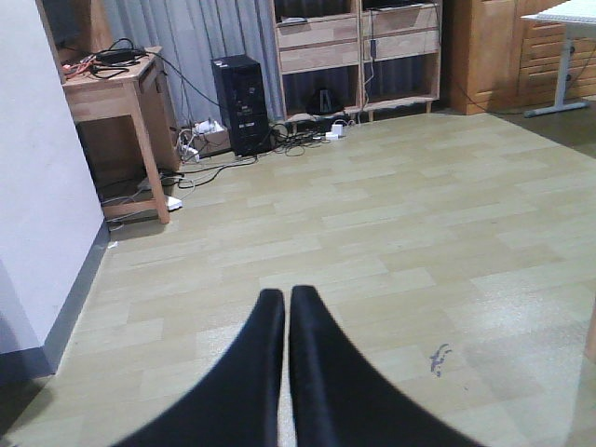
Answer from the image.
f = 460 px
What's the depth to the point at (420,179)? Round it.
Answer: About 8 feet.
Is the point at (340,60) nearer to the point the photo was taken from than the point at (283,205)? Answer yes or no.
Answer: No.
Which one's nearer, the point at (361,101) or the point at (101,401)?
Answer: The point at (101,401).
What is the depth value of the point at (339,120)? Round it.
Answer: About 11 feet.
How far apart, point to point, are the point at (283,205) and the point at (361,101)? Round it.
Answer: About 5 feet.
